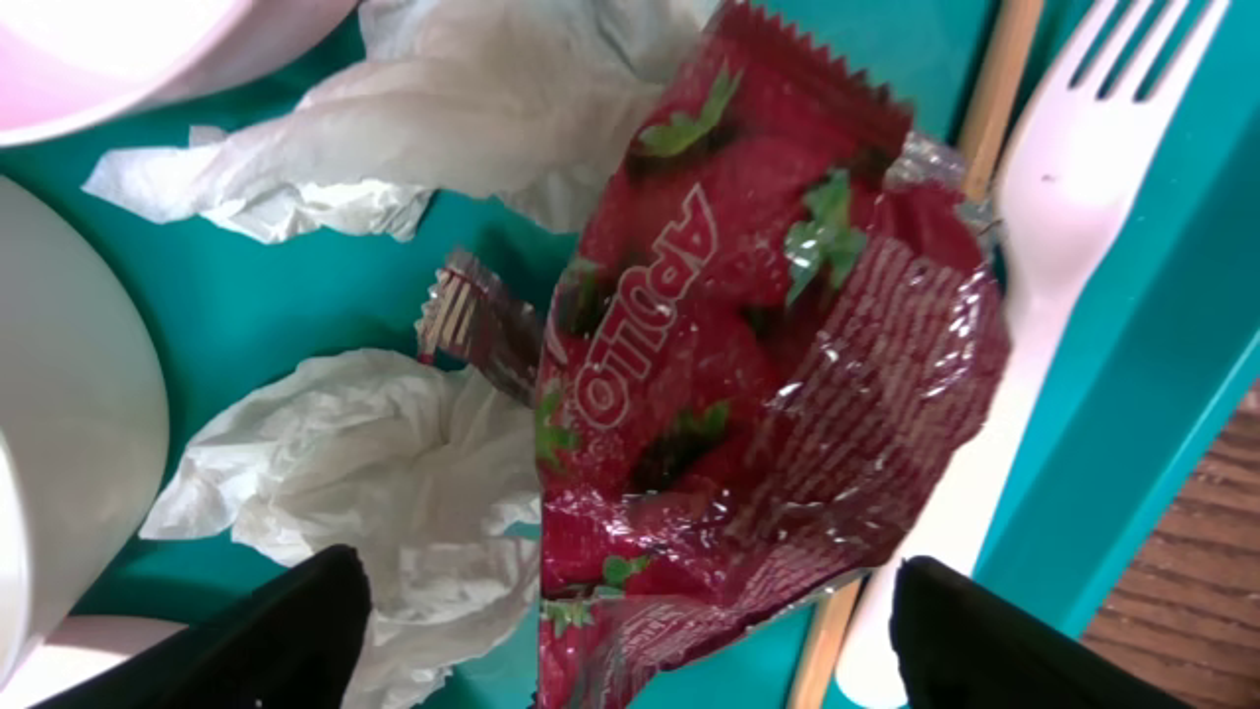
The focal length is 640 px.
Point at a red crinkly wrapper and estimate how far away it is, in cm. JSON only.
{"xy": [766, 396], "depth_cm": 7.5}
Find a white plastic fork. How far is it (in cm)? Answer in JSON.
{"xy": [1064, 215], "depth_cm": 11.3}
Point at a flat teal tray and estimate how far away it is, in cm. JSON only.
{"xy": [237, 296], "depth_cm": 13.2}
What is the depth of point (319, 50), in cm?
11.5
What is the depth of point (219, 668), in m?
0.062
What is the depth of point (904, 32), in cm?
11.2
